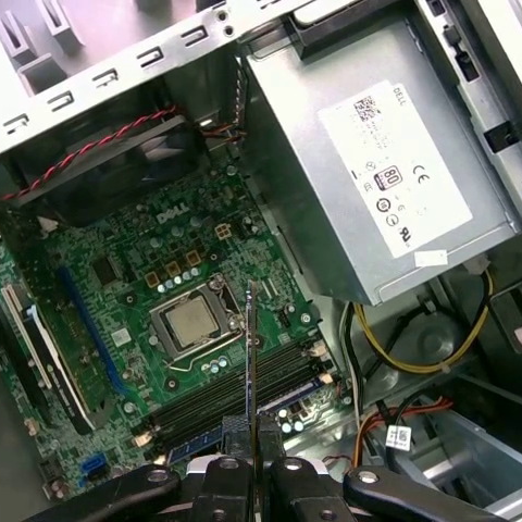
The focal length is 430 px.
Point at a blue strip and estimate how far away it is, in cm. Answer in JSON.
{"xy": [64, 272], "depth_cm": 34.1}
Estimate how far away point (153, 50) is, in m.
0.190
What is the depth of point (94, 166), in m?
0.204
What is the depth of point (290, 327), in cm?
34.2
